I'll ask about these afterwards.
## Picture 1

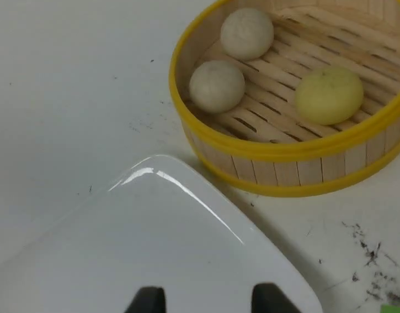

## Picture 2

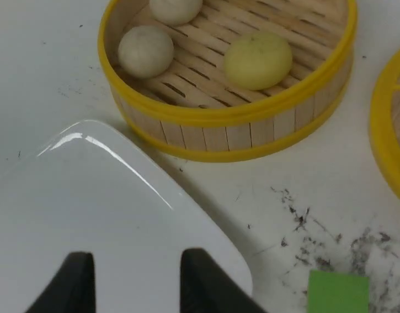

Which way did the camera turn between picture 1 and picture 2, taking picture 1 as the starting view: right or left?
right
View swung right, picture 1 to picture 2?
yes
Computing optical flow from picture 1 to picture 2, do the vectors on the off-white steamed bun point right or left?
left
